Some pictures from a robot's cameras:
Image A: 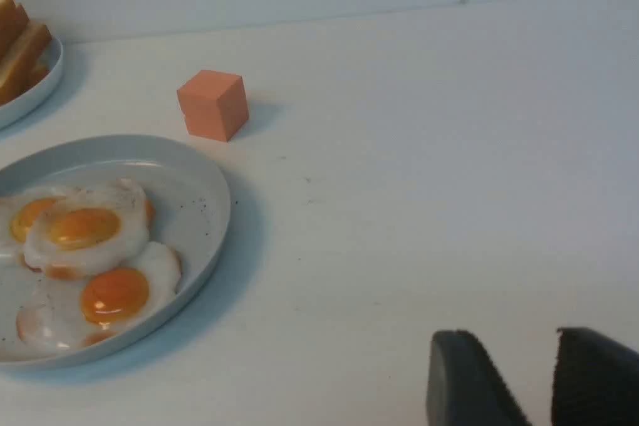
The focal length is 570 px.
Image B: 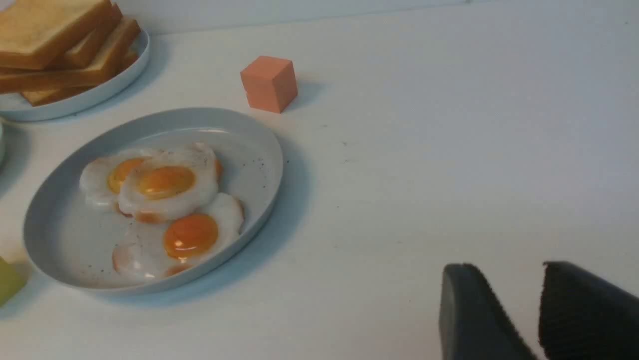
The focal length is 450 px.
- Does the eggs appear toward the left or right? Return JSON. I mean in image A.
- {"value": "left"}
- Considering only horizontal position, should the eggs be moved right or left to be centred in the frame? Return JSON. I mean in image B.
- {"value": "right"}
